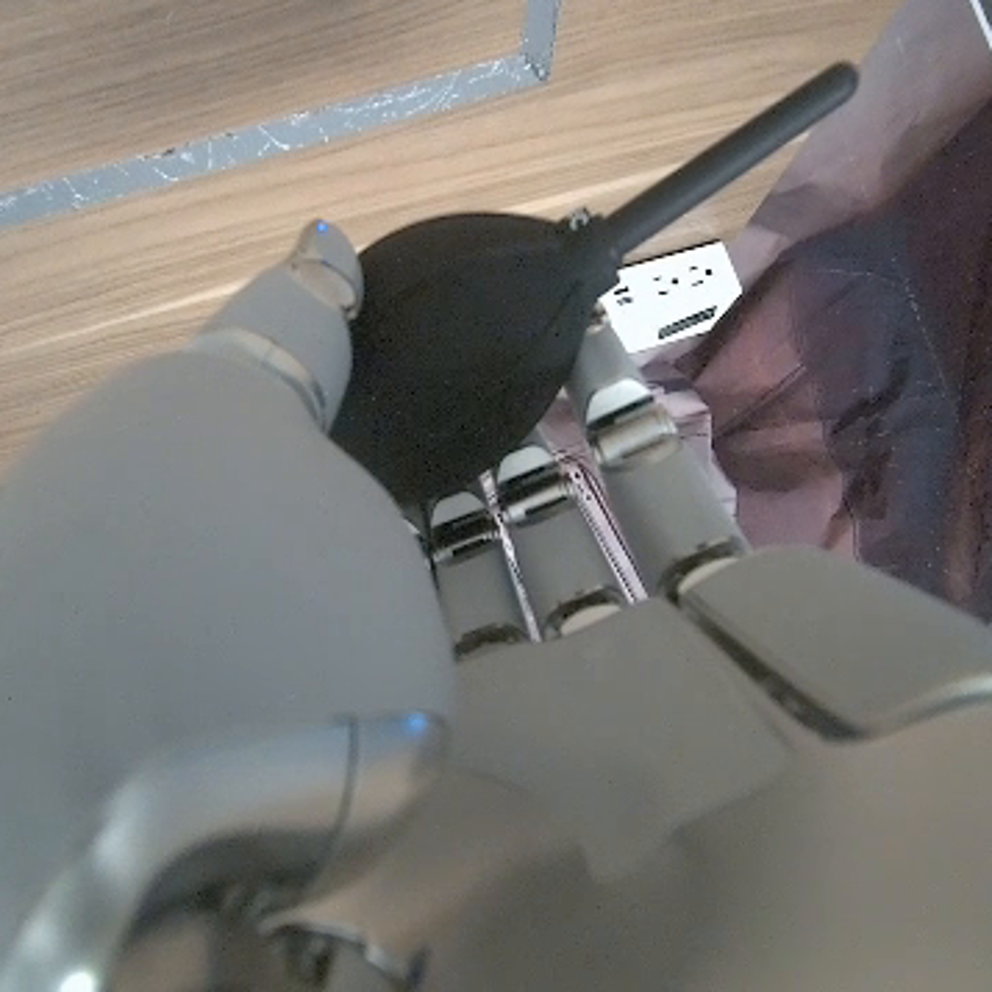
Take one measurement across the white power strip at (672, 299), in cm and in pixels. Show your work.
Physical size ~ 6.9 cm
Edge pixels: (659, 256), (683, 336)
Size in pixels = sqrt((683 - 659)**2 + (336 - 256)**2) = 84 px
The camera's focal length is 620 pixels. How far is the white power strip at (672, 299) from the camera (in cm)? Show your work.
Depth = focal length * physical size / size in pixels = 620 * 6.9 / 84 = 50.9 cm
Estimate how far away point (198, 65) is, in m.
0.253
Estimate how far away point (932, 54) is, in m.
0.548
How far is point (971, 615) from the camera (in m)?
0.525
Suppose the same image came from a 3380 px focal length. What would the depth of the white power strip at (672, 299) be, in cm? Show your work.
Depth = focal length * physical size / size in pixels = 3380 * 6.9 / 84 = 277.6 cm
